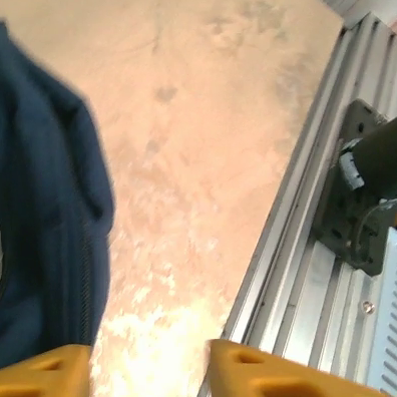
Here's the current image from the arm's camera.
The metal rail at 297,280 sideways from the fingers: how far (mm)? 117mm right.
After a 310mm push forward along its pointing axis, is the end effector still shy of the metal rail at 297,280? No.
